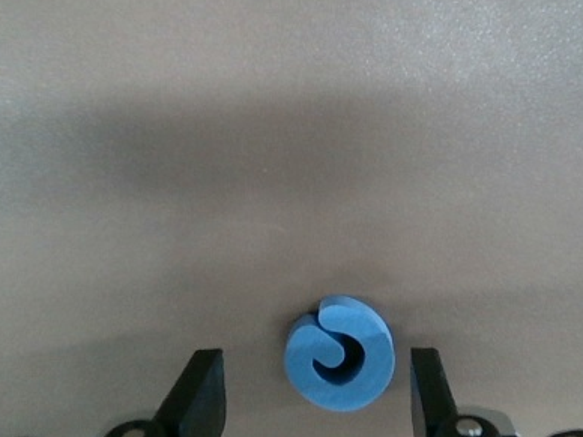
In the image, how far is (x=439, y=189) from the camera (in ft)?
0.539

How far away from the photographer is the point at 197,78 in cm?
16.7

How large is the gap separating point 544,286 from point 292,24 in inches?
4.14

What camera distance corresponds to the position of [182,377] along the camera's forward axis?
0.148m

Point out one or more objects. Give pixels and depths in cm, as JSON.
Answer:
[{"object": "round blue letter", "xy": [335, 353], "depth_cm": 17.2}]

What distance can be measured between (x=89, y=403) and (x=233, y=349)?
0.049 meters

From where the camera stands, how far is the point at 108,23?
167 millimetres

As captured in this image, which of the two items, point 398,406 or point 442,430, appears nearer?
point 442,430

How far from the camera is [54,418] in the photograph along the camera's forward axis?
0.195 meters

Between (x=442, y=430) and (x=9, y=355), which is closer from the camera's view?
(x=442, y=430)

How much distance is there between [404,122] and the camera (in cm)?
16.2

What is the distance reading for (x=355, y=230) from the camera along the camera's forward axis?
0.558ft

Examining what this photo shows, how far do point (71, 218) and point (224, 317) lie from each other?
0.054 meters

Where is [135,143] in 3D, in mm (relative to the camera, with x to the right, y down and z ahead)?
(-45, -22, 173)

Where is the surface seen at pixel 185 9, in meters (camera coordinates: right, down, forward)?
(-0.030, -0.059, 0.163)

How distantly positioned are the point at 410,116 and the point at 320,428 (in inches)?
3.91

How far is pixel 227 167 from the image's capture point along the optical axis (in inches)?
6.74

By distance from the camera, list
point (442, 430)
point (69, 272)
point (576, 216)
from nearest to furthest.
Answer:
point (442, 430) < point (576, 216) < point (69, 272)
